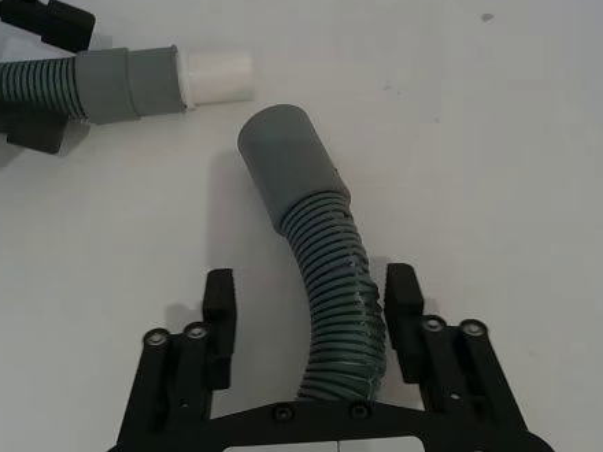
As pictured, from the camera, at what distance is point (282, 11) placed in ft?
0.739

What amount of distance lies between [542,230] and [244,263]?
0.100m

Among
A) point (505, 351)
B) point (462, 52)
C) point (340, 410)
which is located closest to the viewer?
point (340, 410)

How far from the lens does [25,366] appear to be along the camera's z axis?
0.168 meters

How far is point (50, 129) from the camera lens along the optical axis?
174mm

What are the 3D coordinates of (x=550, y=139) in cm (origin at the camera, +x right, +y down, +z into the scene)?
(8.9, -3.1, 19.5)

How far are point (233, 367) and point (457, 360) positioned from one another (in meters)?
0.067

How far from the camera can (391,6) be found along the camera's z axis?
224mm

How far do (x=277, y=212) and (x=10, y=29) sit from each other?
0.518ft

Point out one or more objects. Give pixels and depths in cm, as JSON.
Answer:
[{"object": "grey socket", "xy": [284, 151], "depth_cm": 16.7}]

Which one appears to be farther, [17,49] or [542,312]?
[17,49]

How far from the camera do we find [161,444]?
10.9cm

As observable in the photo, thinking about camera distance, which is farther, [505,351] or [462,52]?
[462,52]

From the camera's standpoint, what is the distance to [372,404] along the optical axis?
118mm

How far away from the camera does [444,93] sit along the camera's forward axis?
205 millimetres

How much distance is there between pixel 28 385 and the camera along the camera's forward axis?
0.544 feet

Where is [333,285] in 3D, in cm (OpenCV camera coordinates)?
(0.9, 1.8, 15.9)

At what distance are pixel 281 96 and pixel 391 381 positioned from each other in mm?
111
